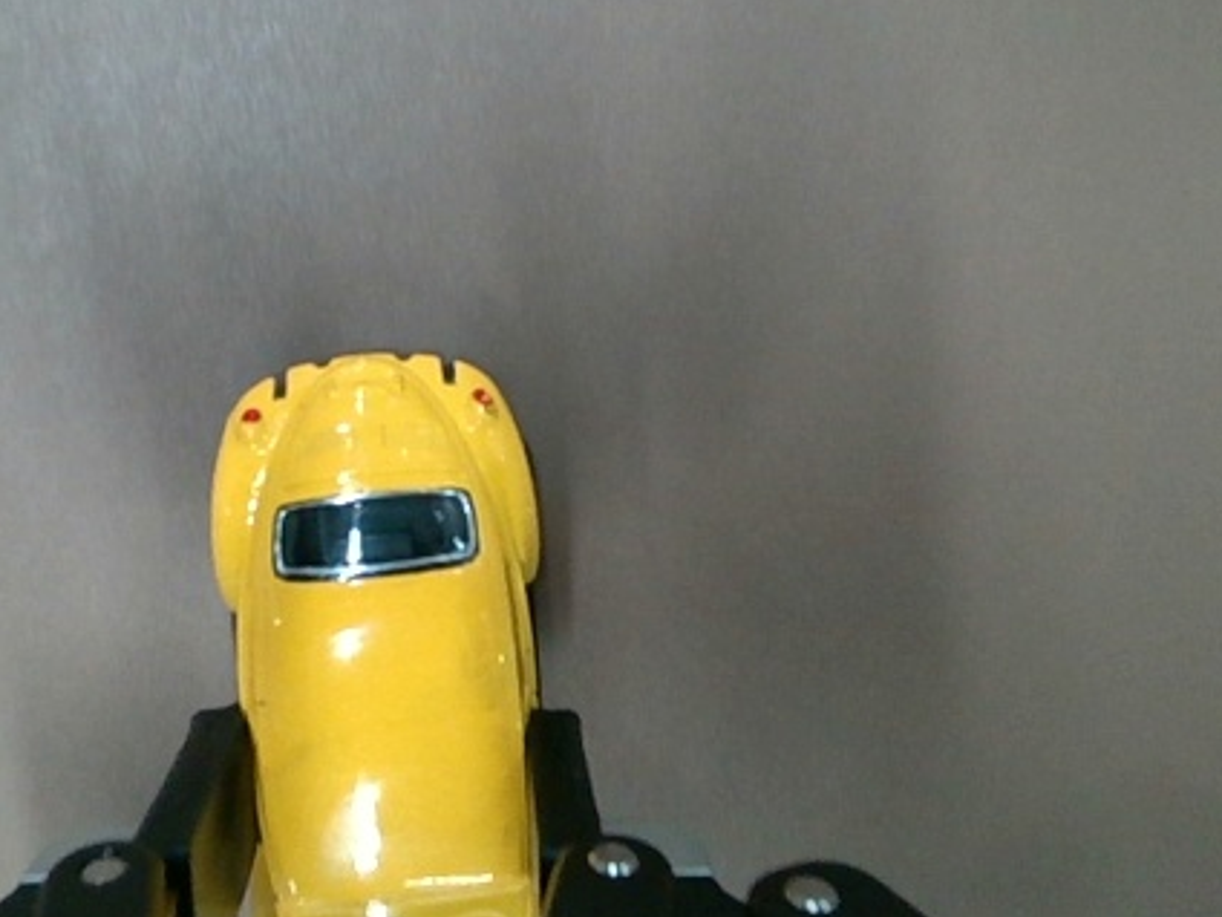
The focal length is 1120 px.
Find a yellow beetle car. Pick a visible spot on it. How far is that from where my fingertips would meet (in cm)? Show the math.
Where the fingertips would meet: pixel (388, 762), depth ≈ 16.4 cm
Yellow beetle car: pixel (376, 511), depth ≈ 14.8 cm
Ahead = object depth - fingertip depth = 14.8 - 16.4 = -1.6 cm
Right of the fingertips ≈ -0.1 cm
Down from the fingertips ≈ -3.9 cm
Total distance = √(ahead² + right² + down²) = √((-1.6)² + (-0.1)² + (-3.9)²) = 4.2 cm
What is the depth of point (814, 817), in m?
0.186
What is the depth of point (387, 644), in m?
0.146
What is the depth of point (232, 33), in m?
0.167
